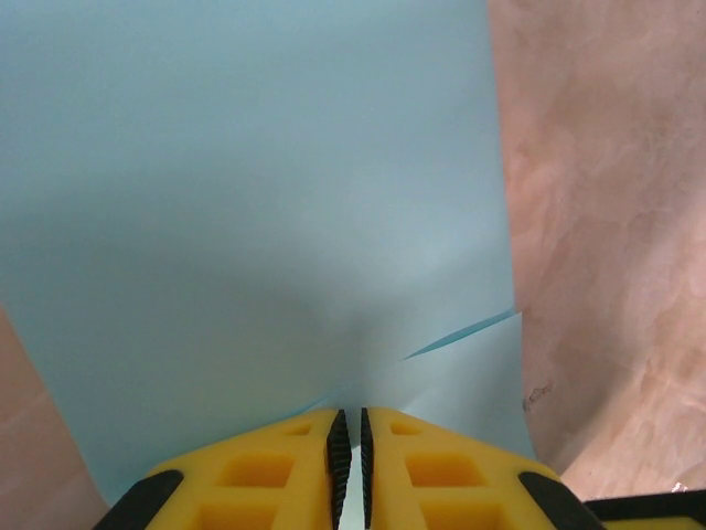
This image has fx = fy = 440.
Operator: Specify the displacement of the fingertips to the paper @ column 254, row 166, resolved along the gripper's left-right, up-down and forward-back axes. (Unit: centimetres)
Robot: 1.6 centimetres left, 5.5 centimetres up, 0.4 centimetres forward
